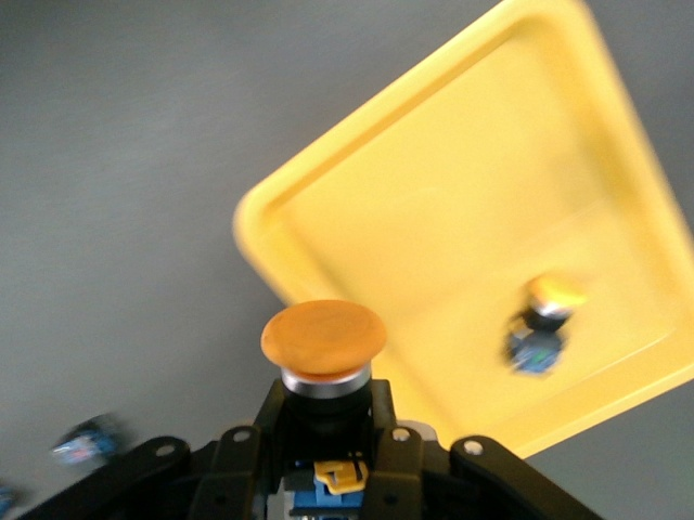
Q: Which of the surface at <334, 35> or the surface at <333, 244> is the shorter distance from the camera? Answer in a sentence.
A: The surface at <334, 35> is nearer the lens.
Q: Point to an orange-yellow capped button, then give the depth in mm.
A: <323, 343>, 128 mm
